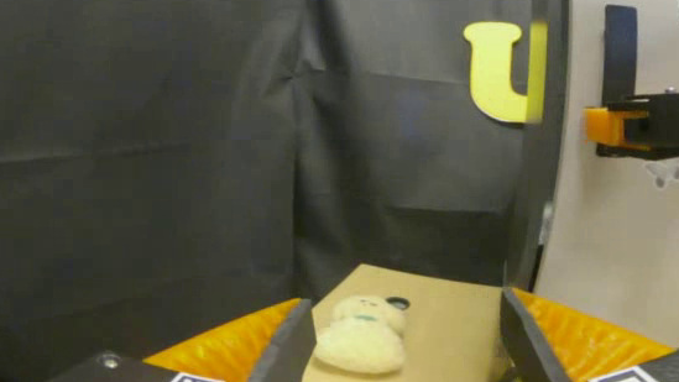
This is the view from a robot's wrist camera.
Query: Seen from the camera, which is farther off, the handle @ (620, 53) or pixel (256, 380)?
A) the handle @ (620, 53)
B) pixel (256, 380)
Result: A
Query: Estimate the true distance between the handle @ (620, 53) and pixel (402, 9).
A) 2.076 metres
B) 0.482 metres
C) 1.000 metres
D) 0.232 metres
Result: C
Query: Which is at a greater distance from the camera, pixel (204, 50) or pixel (369, 216)?
A) pixel (369, 216)
B) pixel (204, 50)
Result: A
Query: Let me know the depth of pixel (317, 142).
A) 0.809 metres
B) 1.317 metres
Result: B
